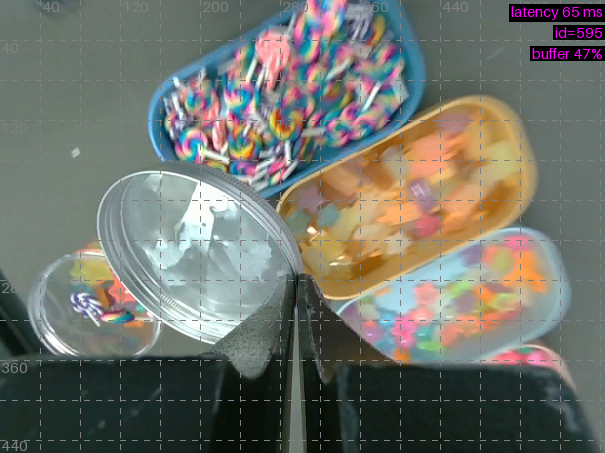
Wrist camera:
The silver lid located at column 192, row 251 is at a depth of seven inches.
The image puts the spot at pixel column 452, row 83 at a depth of twelve inches.
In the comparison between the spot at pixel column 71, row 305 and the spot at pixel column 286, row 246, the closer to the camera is the spot at pixel column 286, row 246.
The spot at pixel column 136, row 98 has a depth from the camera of twelve inches.
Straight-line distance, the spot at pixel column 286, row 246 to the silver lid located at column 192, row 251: two inches.
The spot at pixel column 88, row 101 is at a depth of twelve inches.
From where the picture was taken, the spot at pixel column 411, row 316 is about fourteen inches away.
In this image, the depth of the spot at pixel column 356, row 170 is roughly twelve inches.
